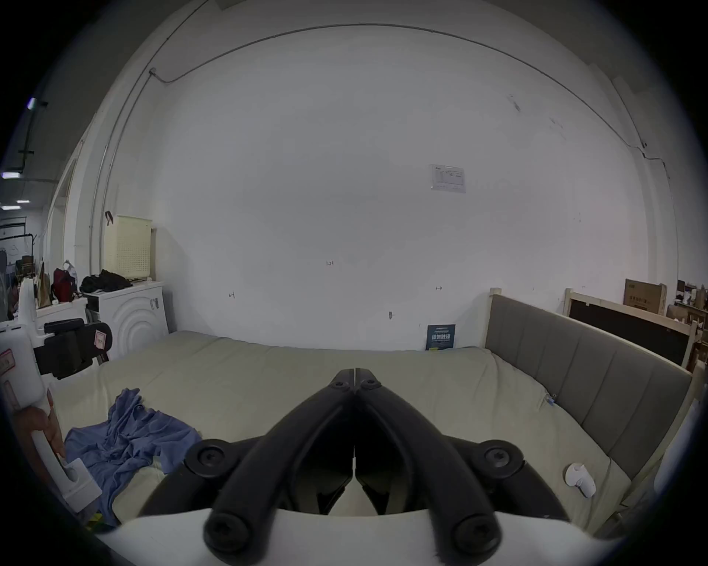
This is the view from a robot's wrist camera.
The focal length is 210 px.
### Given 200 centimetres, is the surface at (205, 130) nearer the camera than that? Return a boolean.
True

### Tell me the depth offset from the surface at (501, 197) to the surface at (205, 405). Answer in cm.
-50.4

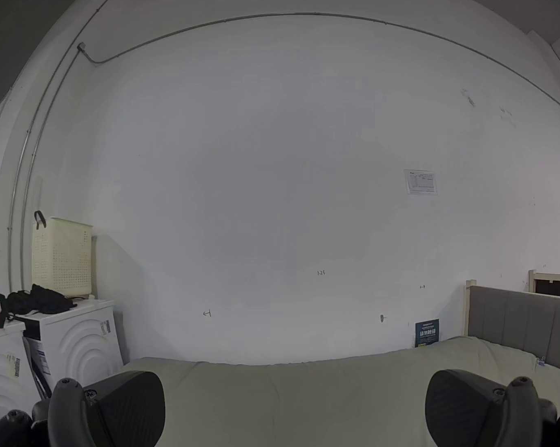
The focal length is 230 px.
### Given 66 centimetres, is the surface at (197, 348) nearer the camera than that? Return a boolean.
False

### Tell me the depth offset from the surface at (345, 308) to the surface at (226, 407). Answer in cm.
-51.3

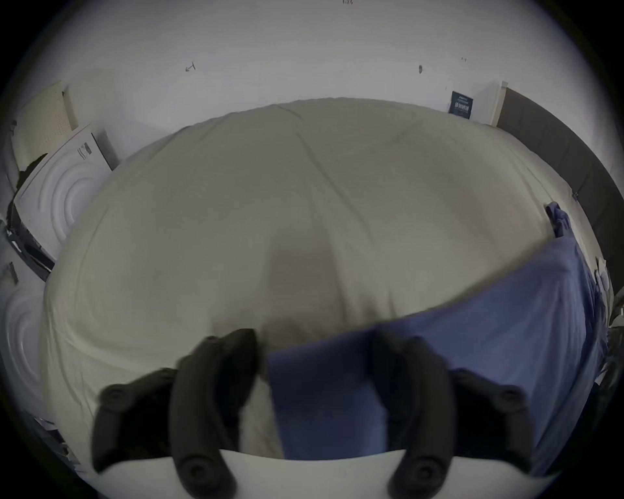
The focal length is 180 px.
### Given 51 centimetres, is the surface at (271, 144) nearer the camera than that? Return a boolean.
True

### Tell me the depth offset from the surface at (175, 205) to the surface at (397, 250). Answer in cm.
-5.7

